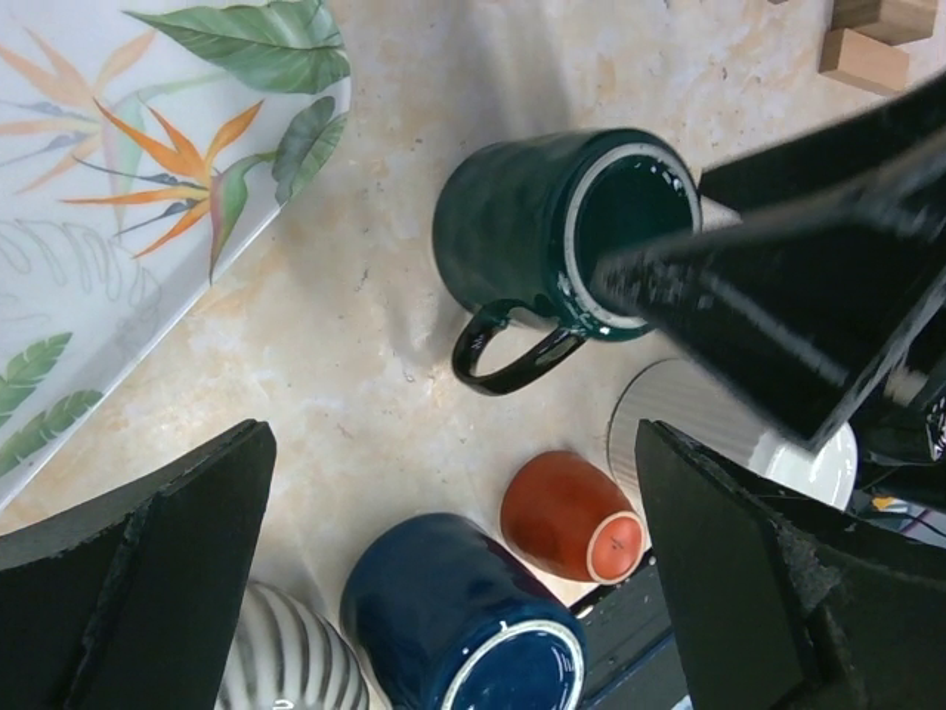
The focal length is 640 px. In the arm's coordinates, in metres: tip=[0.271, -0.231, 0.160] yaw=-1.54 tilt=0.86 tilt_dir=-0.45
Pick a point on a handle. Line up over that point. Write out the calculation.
Handle: at (500, 383)
Going straight down, the gripper lands at: (295, 359)
Offset right in the picture ≈ 0.083 m
Offset up in the picture ≈ -0.013 m
Picture right, in the arm's axes = (cos(yaw), sin(yaw)) = (cos(-1.54), sin(-1.54)) = (0.031, -1.000)
Picture up, in the arm's axes = (-sin(yaw), cos(yaw)) = (1.000, 0.031)
Move = offset right · picture right + offset up · picture up = 0.083 · (0.031, -1.000) + (-0.013) · (1.000, 0.031) = (-0.010, -0.083) m
New position = tip + move = (0.271, -0.231) + (-0.010, -0.083) = (0.261, -0.314) m
Length of the move = √((-0.010)² + (-0.083)²) = 0.084 m
Lined up already (within 0.02 m)? 0.084 ≥ 0.02, so no
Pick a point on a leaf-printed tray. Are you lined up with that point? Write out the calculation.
Leaf-printed tray: at (90, 136)
Going straight down, the gripper lands at: (295, 359)
Offset right in the picture ≈ -0.071 m
Offset up in the picture ≈ 0.085 m
Picture right, in the arm's axes = (cos(yaw), sin(yaw)) = (cos(-1.54), sin(-1.54)) = (0.031, -1.000)
Picture up, in the arm's axes = (-sin(yaw), cos(yaw)) = (1.000, 0.031)
Move = offset right · picture right + offset up · picture up = -0.071 · (0.031, -1.000) + 0.085 · (1.000, 0.031) = (0.083, 0.074) m
New position = tip + move = (0.271, -0.231) + (0.083, 0.074) = (0.354, -0.157) m
Length of the move = √(0.083² + 0.074²) = 0.111 m
Lined up (within 0.02 m)? 0.111 ≥ 0.02, so no
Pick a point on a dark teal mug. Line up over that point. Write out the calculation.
Dark teal mug: at (560, 198)
Going straight down, the gripper lands at: (295, 359)
Offset right in the picture ≈ 0.074 m
Offset up in the picture ≈ 0.063 m
Picture right, in the arm's axes = (cos(yaw), sin(yaw)) = (cos(-1.54), sin(-1.54)) = (0.031, -1.000)
Picture up, in the arm's axes = (-sin(yaw), cos(yaw)) = (1.000, 0.031)
Move = offset right · picture right + offset up · picture up = 0.074 · (0.031, -1.000) + 0.063 · (1.000, 0.031) = (0.065, -0.072) m
New position = tip + move = (0.271, -0.231) + (0.065, -0.072) = (0.336, -0.303) m
Length of the move = √(0.065² + (-0.072)²) = 0.097 m
Lined up already (within 0.02 m)? 0.097 ≥ 0.02, so no
